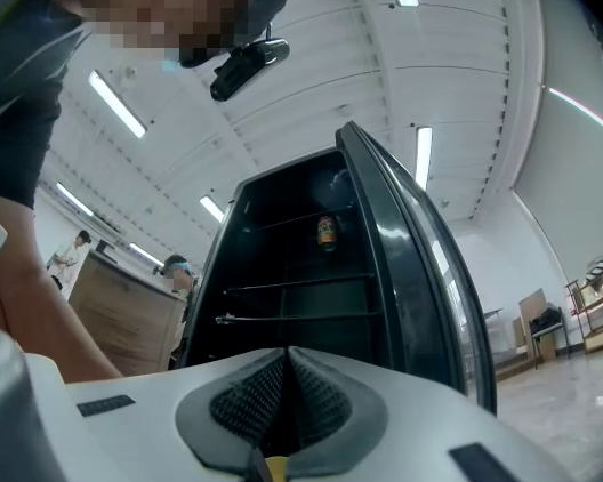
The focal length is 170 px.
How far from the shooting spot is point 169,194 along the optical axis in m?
2.964

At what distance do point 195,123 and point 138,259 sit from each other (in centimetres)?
506.7

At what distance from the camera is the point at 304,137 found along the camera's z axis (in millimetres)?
2297

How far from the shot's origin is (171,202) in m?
3.137

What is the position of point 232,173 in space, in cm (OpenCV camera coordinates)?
(-114.1, -116.6, 270.7)

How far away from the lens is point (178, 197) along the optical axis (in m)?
3.030

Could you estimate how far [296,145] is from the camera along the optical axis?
94.15 inches

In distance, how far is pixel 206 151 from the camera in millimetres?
2370

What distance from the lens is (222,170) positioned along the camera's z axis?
8.739 feet

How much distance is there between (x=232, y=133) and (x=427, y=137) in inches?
100.67

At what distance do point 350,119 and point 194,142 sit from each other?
2.269 m

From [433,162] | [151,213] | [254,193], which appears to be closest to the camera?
[254,193]

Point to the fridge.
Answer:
[300,278]

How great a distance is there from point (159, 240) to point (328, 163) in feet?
18.075

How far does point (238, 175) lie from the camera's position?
2753 millimetres

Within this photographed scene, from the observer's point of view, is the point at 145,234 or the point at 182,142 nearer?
the point at 182,142

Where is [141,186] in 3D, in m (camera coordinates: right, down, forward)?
(-3.130, -1.172, 2.580)

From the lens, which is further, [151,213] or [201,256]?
[201,256]
